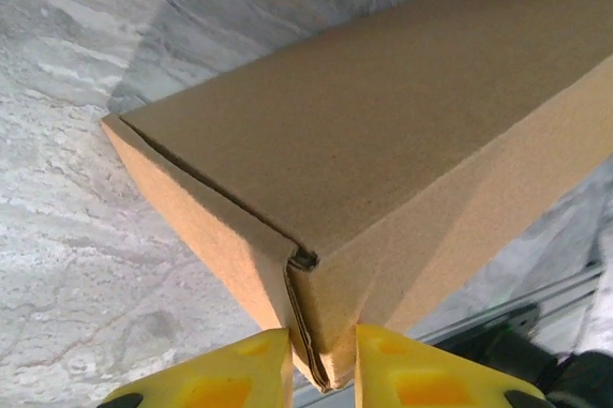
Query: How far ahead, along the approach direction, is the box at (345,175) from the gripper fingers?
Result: 0.8in
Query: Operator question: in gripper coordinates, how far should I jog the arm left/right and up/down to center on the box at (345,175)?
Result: 0.2in right; 1.3in up
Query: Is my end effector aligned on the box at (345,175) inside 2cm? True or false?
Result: false
